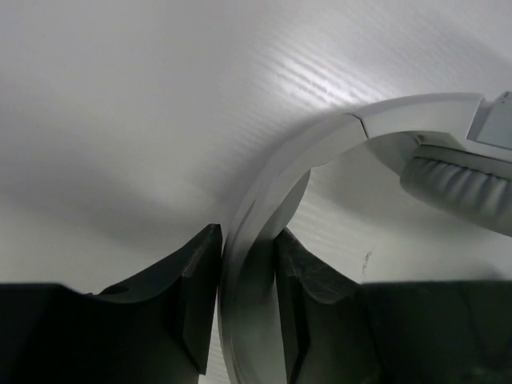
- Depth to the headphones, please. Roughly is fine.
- 12 cm
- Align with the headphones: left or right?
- Right
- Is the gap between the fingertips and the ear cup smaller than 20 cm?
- Yes
